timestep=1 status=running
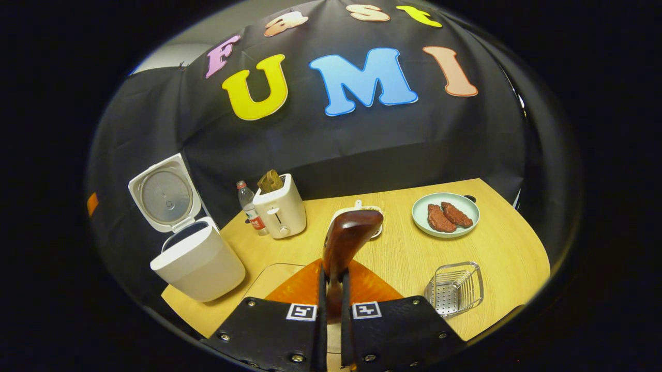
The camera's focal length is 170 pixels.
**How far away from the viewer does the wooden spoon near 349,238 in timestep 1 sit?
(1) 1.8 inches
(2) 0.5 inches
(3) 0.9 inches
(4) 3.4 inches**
(4) 3.4 inches

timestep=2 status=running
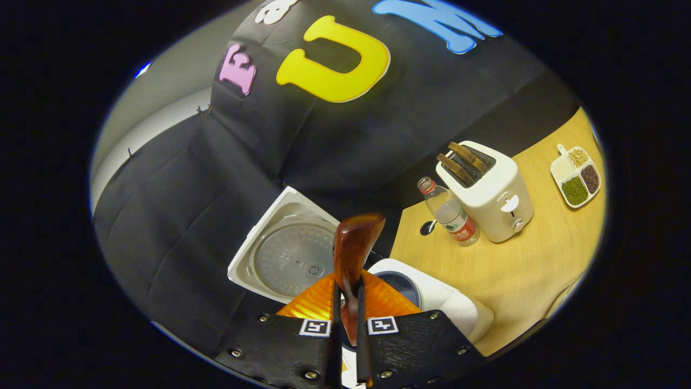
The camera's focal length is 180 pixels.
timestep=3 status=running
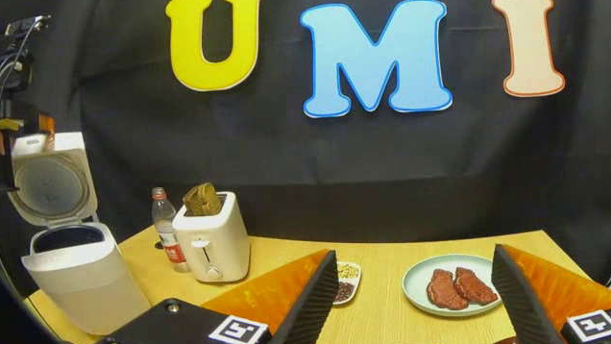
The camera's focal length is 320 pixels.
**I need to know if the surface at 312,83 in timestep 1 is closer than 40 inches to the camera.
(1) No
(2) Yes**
(2) Yes

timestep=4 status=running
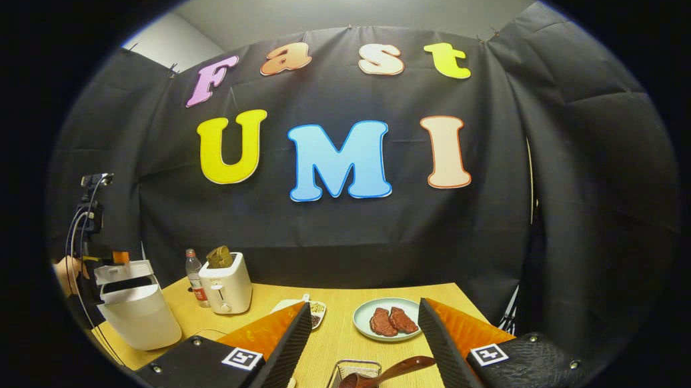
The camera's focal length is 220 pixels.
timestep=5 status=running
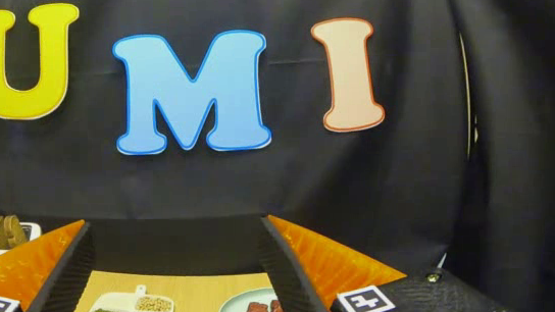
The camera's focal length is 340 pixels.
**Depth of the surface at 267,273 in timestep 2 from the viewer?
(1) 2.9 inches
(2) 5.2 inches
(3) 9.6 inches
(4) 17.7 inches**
(3) 9.6 inches

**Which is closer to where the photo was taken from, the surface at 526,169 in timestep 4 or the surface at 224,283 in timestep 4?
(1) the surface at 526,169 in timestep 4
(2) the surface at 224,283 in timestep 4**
(2) the surface at 224,283 in timestep 4

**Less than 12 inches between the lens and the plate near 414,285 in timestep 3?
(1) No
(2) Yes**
(1) No

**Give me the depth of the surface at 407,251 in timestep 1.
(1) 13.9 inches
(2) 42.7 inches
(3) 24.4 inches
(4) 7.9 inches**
(1) 13.9 inches

